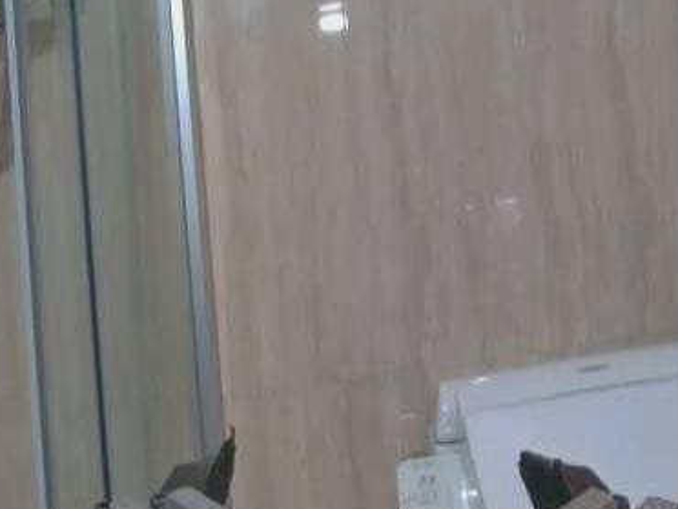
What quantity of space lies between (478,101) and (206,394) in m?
0.587

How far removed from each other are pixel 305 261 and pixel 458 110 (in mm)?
325

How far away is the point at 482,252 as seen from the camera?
977mm

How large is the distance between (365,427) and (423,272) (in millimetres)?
214

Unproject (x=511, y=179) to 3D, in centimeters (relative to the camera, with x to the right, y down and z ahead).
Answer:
(28.9, -9.4, 98.9)

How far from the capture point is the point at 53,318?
60.2cm

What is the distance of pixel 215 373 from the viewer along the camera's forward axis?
97.5cm

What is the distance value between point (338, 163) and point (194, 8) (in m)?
0.329

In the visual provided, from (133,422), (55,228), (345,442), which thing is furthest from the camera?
(345,442)

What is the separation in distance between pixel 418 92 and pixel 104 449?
0.649 meters

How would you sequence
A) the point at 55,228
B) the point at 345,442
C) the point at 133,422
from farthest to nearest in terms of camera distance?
the point at 345,442
the point at 133,422
the point at 55,228

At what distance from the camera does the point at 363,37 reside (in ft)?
3.390

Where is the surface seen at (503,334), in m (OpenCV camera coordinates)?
(0.270, 0.099, 0.958)

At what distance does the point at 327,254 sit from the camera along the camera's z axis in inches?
39.00

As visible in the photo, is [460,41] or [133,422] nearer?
[133,422]

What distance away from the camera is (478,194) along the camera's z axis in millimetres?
990

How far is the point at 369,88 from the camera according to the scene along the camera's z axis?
1.022m

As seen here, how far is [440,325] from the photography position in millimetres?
967

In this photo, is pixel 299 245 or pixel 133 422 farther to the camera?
pixel 299 245

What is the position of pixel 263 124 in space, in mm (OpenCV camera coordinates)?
(-131, -165, 1022)

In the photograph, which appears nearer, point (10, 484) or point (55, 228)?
point (55, 228)

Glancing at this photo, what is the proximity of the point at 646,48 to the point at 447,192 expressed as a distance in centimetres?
39.1

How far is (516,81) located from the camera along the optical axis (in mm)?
1009
